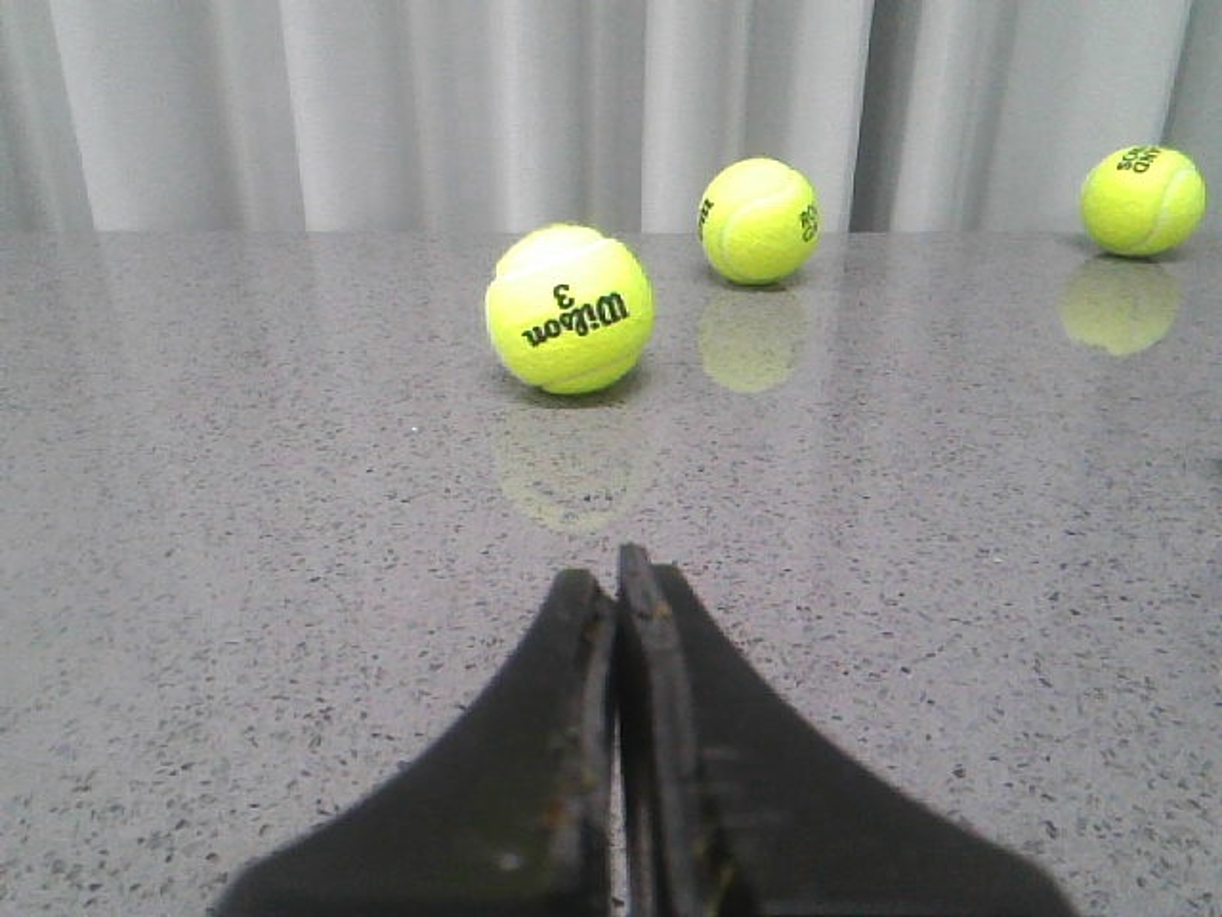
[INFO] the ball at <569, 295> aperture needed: 6 centimeters
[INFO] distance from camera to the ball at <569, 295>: 35 centimeters
